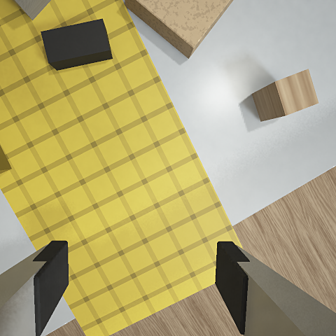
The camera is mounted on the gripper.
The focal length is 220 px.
further back: the spot at [68, 308] or the block near [77, 44]:
spot at [68, 308]
farther from viewpoint the spot at [155, 48] vs the spot at [265, 209]:
spot at [265, 209]
deeper object, the spot at [296, 247] vs the spot at [311, 49]:
spot at [296, 247]
the spot at [273, 39] camera range (m):
0.250
the spot at [265, 209] to the block near [77, 44] dist (m):
0.981
real distance the spot at [296, 247] to the spot at [311, 49] (m):
0.995
